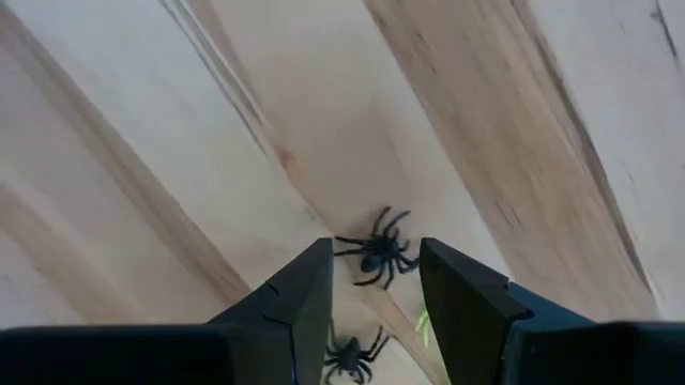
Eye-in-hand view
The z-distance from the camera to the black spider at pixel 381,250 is 12.9 cm.
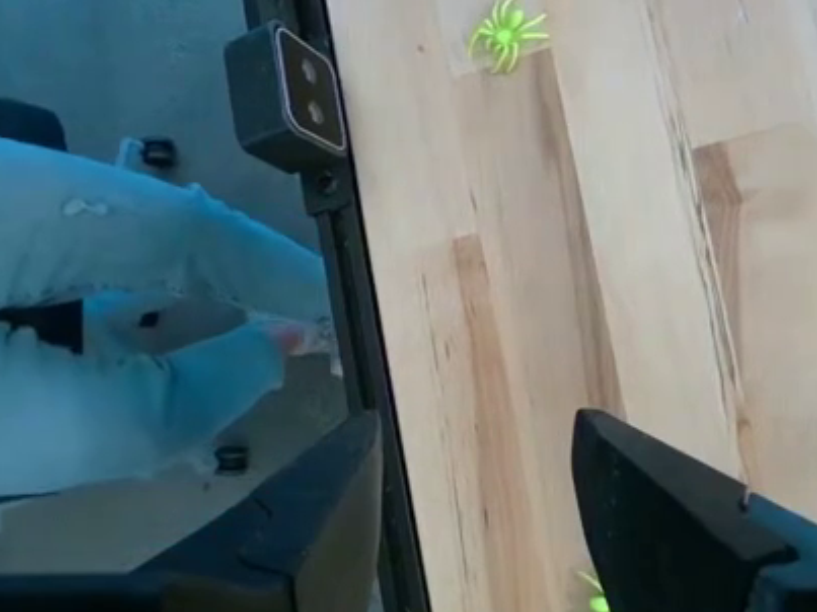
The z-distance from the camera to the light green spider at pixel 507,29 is 27.9 cm.
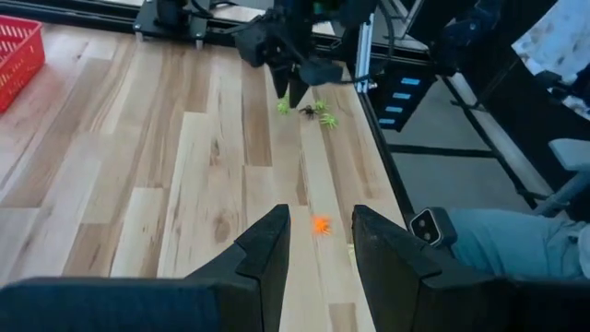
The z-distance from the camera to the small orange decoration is 38.7 cm.
